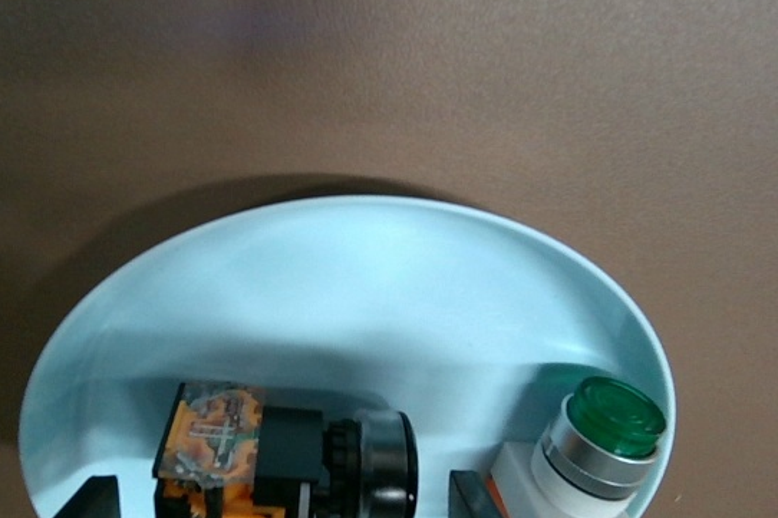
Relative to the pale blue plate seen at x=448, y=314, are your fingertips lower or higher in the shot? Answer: lower
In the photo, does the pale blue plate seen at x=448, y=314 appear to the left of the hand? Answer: no
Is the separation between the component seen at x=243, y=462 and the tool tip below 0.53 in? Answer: no
